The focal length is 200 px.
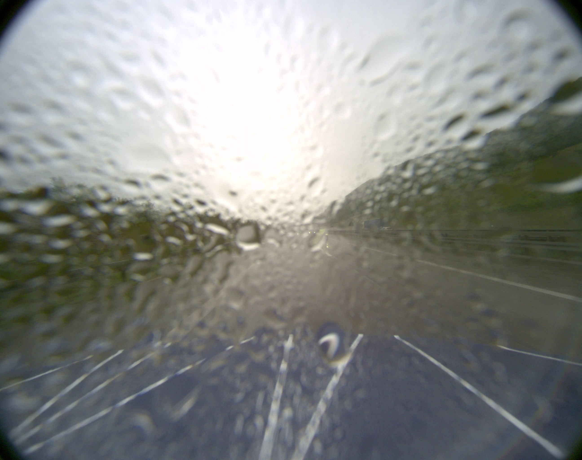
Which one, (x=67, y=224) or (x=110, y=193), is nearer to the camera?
(x=67, y=224)

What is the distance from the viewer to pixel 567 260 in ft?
26.2

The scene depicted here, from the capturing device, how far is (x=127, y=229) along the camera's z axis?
47.9ft

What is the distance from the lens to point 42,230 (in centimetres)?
975

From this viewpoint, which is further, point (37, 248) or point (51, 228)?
point (51, 228)

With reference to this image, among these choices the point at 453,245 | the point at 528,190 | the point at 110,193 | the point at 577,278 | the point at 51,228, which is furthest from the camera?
the point at 528,190

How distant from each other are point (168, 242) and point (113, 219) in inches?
152

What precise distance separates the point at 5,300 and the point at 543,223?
151 feet

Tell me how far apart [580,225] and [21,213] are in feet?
161

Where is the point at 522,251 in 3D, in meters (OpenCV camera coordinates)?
(11.50, 0.97, 10.22)

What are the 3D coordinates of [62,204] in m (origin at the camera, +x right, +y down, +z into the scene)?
(-13.62, -1.62, 12.11)

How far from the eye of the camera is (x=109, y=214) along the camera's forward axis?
48.3 feet

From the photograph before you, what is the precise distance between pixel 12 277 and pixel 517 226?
49121mm

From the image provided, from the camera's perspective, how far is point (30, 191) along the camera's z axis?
1057cm

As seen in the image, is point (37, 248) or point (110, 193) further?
point (110, 193)

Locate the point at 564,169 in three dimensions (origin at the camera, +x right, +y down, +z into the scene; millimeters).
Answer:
(53092, -12125, 39833)

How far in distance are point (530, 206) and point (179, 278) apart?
158 feet

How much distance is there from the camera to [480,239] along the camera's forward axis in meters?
12.4

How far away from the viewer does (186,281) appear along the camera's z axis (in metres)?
7.28

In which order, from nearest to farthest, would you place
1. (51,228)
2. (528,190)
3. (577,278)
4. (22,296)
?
(22,296) → (577,278) → (51,228) → (528,190)

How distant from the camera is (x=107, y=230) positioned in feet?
42.9

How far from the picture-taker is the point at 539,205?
31.0 meters

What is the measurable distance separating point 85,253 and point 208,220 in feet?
65.3
